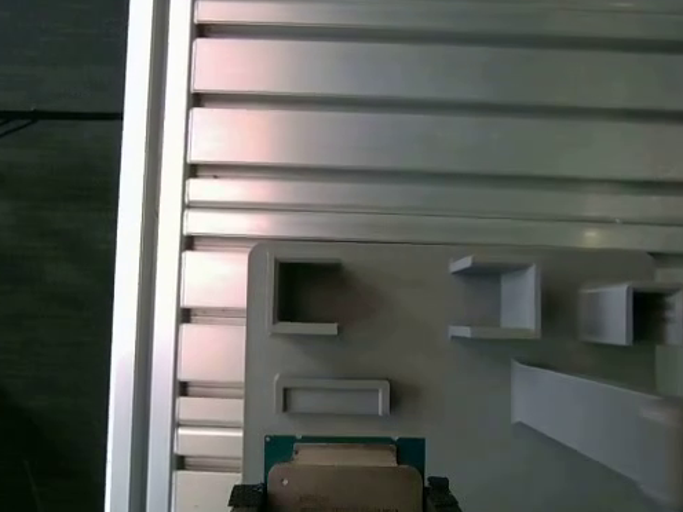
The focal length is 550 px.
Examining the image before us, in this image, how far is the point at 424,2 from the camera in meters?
0.316

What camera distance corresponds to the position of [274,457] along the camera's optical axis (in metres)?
0.165

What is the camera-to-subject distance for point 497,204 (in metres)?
0.307

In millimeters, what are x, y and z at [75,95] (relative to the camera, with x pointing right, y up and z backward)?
(-582, 351, -1180)

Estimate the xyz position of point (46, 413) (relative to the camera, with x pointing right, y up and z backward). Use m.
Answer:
(-0.624, -0.333, -1.096)

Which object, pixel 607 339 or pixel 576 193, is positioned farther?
pixel 576 193

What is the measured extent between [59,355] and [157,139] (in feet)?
3.229

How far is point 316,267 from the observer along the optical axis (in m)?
0.292

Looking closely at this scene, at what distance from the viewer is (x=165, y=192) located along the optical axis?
299 millimetres

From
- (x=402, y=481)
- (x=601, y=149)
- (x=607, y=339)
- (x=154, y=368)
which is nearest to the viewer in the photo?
(x=402, y=481)

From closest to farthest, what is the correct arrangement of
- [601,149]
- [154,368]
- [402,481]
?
[402,481] → [154,368] → [601,149]

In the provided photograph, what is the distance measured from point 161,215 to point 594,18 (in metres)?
0.264

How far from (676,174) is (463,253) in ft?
0.419

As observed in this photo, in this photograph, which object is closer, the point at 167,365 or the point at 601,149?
the point at 167,365

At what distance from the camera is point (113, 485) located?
28.2 centimetres

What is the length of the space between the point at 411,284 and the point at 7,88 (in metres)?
1.235

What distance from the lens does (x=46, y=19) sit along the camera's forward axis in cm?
119.6

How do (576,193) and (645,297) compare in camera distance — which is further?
(576,193)

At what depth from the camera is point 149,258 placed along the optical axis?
0.982 ft

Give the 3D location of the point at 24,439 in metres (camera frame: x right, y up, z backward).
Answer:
(-0.670, -0.387, -1.088)

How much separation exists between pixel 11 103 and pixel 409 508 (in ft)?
4.369

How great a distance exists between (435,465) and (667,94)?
24.0 cm

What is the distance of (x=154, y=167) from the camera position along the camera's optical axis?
306 mm
